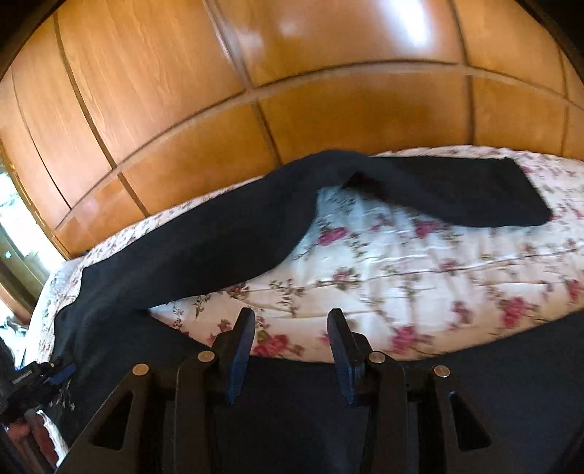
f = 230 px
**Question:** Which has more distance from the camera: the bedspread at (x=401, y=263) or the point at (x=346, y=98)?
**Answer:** point at (x=346, y=98)

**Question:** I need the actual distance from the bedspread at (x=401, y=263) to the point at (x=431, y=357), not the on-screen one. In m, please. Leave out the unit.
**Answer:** 0.079

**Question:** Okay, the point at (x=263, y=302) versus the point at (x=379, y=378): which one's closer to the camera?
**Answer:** point at (x=379, y=378)

